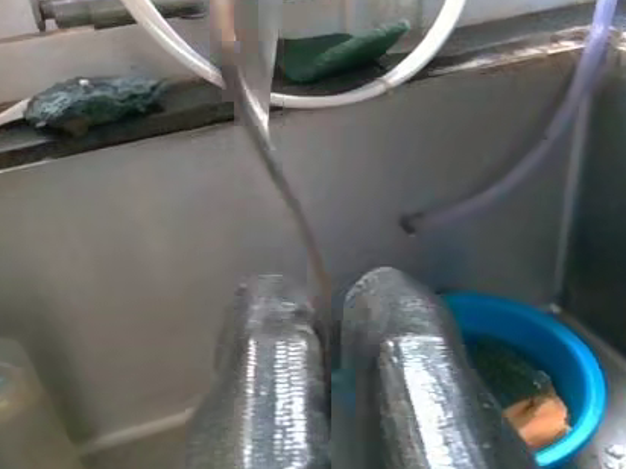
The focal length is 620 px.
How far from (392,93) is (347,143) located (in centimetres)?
4.1

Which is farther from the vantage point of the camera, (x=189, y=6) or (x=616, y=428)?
(x=616, y=428)

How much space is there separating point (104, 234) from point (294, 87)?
0.140 metres

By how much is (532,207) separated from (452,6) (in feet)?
0.520

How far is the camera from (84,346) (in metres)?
0.374

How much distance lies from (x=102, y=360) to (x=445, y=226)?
25.4cm

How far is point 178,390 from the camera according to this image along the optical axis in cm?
41.2

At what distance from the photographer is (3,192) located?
32.0 cm

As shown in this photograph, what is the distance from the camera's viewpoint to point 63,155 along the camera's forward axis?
1.060 feet

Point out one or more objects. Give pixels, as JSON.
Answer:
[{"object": "metal spoon", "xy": [251, 43]}]

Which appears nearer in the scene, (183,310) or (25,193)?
(25,193)

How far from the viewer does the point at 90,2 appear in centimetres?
31.3

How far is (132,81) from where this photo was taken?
0.345m

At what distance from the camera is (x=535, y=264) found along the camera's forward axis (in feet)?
1.557

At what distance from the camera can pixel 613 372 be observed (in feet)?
1.409

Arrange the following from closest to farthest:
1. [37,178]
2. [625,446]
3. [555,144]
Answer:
[37,178] → [625,446] → [555,144]

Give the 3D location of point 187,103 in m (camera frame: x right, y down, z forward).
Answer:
(-0.072, -0.074, 0.345)

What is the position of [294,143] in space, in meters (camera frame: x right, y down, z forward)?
(-0.012, -0.055, 0.369)
